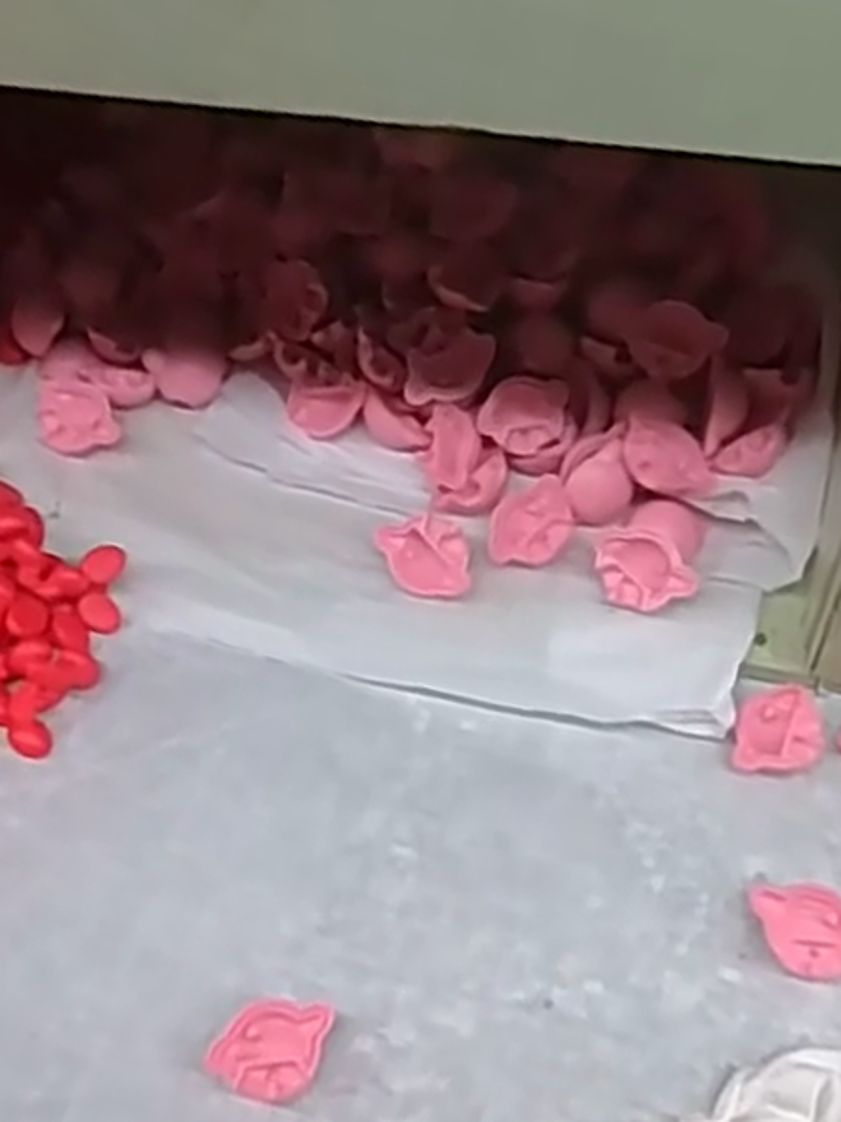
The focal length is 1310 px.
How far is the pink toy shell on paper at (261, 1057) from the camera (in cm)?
39.6
